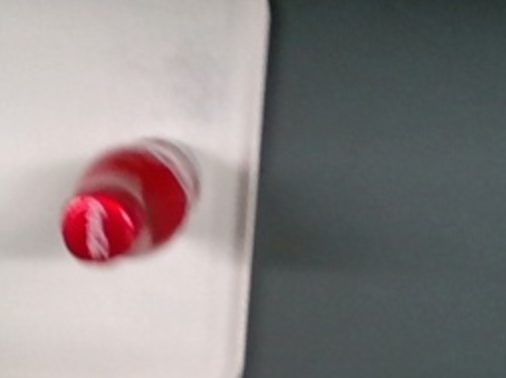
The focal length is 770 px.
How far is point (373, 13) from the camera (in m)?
0.43
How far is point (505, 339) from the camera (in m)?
0.46
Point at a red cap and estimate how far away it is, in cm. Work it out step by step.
Pixel: (101, 221)
Opposite edges: (63, 226), (143, 226)
Size in pixels = 143 - 63 = 80 px
Actual size ≈ 2.9 cm
Depth = focal length * actual size / size in pixels = 770 * 2.9 / 80 = 27.9 cm
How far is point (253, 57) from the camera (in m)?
0.43
